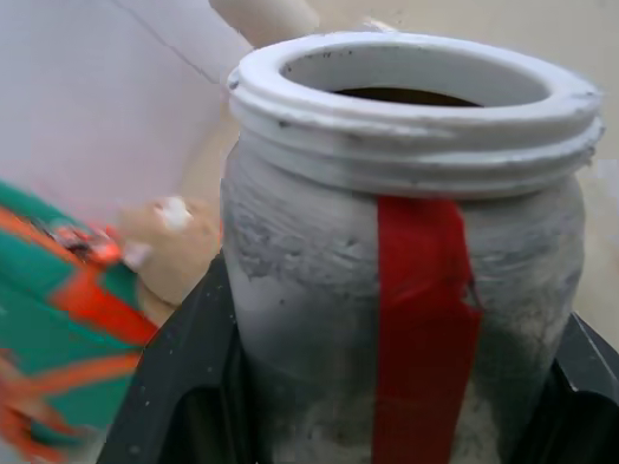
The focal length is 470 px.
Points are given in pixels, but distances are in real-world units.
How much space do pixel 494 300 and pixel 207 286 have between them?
4.2 centimetres

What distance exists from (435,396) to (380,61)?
0.152ft

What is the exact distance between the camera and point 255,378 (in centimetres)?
6.4

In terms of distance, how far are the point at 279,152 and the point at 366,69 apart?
0.023m

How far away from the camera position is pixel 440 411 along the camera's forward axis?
0.185 feet

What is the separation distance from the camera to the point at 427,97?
6.8cm

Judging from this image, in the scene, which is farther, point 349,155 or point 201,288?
point 201,288

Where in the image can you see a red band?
(422, 324)

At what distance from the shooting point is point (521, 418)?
0.202 feet

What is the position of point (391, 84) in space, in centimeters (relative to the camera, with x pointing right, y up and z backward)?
(1.2, 2.2, -6.8)

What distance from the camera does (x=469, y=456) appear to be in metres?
0.062

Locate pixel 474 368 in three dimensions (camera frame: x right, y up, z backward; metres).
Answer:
(0.019, -0.016, -0.055)

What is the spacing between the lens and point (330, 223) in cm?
5.3

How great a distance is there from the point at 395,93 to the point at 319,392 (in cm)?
4.4

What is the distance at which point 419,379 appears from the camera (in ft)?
0.180

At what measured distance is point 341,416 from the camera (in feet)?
0.192

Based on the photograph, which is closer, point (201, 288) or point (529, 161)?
point (529, 161)
